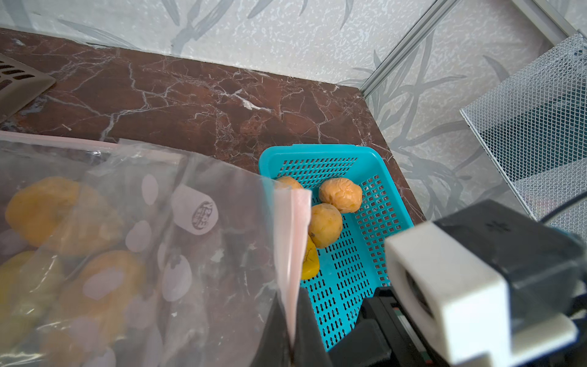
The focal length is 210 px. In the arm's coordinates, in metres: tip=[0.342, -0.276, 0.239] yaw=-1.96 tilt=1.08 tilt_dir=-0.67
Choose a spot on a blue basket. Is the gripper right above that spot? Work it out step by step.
Blue basket: at (353, 270)
Where the gripper would land: (212, 308)
Offset right in the image ≈ 0.245 m
Offset up in the image ≈ 0.059 m
Image right, in the arm's axes = (cos(yaw), sin(yaw)) = (cos(-1.96), sin(-1.96)) = (-0.379, -0.925)
Image up, in the arm's axes = (-sin(yaw), cos(yaw)) = (0.925, -0.379)
Move = offset right × image right + offset up × image up = 0.245 × (-0.379, -0.925) + 0.059 × (0.925, -0.379) = (-0.038, -0.249) m
Goal = tip + move = (0.342, -0.276) + (-0.038, -0.249) = (0.304, -0.525) m
Length of the move = √((-0.038)² + (-0.249)²) = 0.252 m
Lined up (within 0.02 m)? 0.252 ≥ 0.02, so no
